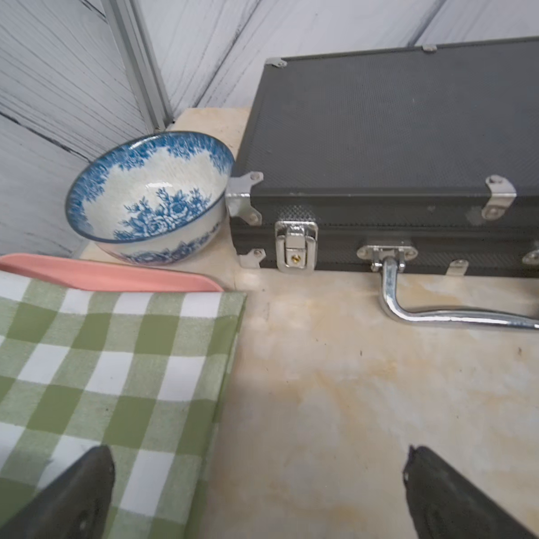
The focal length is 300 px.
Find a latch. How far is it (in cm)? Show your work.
Location: (294, 232)
Edges: (276, 246), (316, 246)
Size in the image = 316 − 276 = 40 px
Real size ≈ 2.4 cm
Depth = focal length × real size ÷ size in the image = 300 × 2.4 ÷ 40 = 18.0 cm
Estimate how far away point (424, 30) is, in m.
0.32
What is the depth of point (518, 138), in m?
0.16
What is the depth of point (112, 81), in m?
0.37
